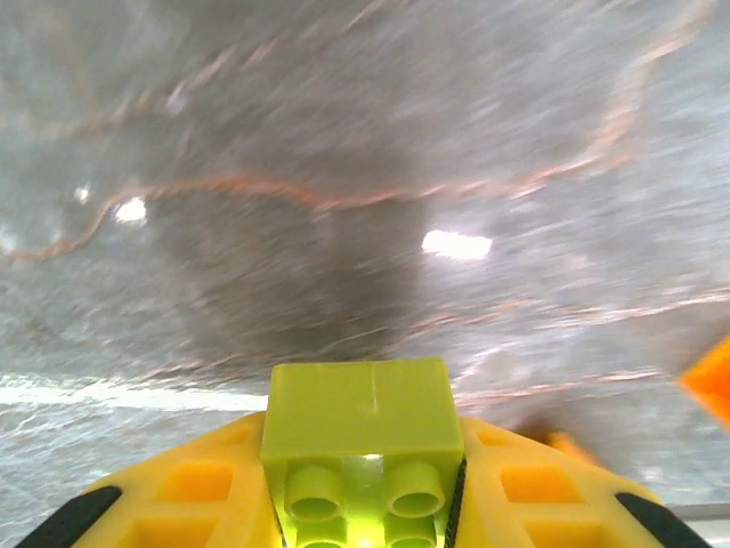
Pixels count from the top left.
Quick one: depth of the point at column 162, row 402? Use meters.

0.104 meters

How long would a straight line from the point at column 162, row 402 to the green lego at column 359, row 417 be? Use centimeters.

5.6 centimeters

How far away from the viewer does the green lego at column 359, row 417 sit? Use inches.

2.9 inches

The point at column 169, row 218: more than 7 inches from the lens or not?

no

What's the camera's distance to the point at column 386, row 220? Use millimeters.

90 millimeters

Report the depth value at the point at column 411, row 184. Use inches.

3.4 inches

